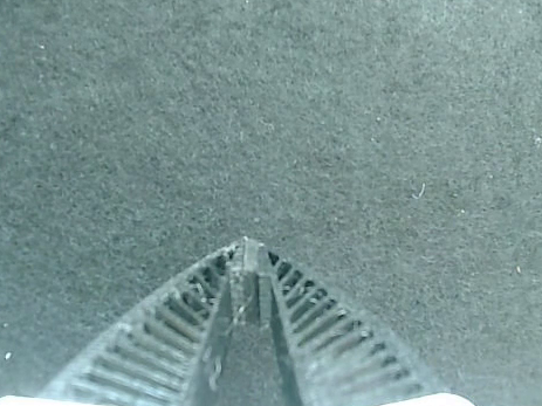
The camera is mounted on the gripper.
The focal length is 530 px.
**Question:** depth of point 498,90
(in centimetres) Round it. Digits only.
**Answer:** 14

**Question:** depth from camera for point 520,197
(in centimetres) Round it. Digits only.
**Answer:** 14

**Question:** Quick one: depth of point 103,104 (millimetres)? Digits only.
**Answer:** 141

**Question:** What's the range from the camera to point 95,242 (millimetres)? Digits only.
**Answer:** 139

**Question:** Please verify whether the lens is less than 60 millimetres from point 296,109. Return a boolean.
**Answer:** False

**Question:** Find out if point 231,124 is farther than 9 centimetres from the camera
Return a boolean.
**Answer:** True

